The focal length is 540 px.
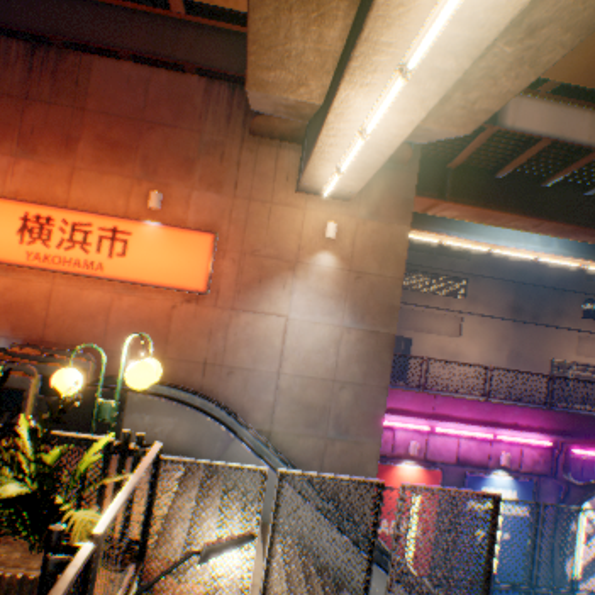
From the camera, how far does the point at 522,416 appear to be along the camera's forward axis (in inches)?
767

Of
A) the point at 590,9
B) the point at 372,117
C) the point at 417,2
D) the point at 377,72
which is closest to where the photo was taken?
the point at 417,2

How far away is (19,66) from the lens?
14.1 m

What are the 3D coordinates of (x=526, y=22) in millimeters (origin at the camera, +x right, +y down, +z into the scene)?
(2917, -3486, 6723)

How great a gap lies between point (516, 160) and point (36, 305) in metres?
14.9

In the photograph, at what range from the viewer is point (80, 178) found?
14178 millimetres

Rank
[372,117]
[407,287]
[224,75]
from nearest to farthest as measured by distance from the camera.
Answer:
[372,117] → [224,75] → [407,287]

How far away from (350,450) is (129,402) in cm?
686

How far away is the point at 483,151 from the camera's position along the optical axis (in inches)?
701

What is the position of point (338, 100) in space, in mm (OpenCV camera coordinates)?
(660, -3095, 8485)

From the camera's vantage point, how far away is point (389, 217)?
14924 millimetres

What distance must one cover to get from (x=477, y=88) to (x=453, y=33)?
2738 mm

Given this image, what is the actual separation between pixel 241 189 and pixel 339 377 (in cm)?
570

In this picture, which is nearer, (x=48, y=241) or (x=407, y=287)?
(x=48, y=241)

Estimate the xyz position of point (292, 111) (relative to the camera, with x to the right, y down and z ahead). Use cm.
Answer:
(-8, -412, 1195)

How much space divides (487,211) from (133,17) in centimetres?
1274

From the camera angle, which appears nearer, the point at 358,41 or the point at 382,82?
the point at 358,41

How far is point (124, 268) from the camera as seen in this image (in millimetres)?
14007

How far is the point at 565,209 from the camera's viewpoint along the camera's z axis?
63.0ft

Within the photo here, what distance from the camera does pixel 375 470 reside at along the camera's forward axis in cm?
1460

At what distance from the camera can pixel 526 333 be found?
135 feet

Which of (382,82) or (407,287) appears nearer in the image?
(382,82)

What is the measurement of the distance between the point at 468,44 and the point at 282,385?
10018mm
